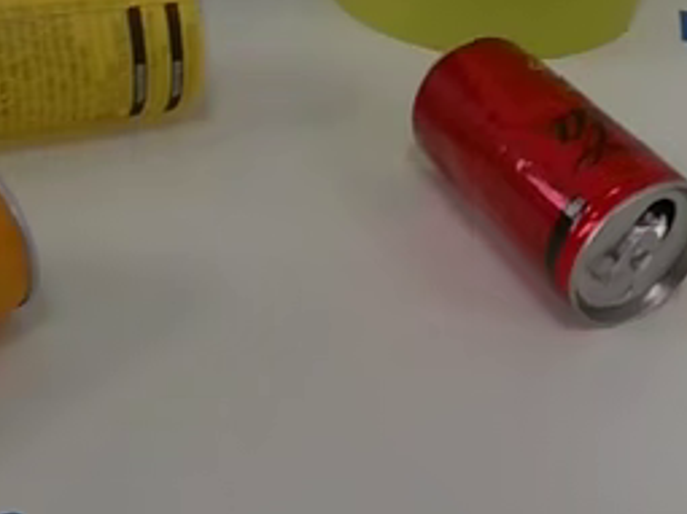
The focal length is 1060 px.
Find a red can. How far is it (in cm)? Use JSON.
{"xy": [607, 222], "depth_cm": 30.5}
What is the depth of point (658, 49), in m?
0.508
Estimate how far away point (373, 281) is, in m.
0.341
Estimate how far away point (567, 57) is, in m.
0.490
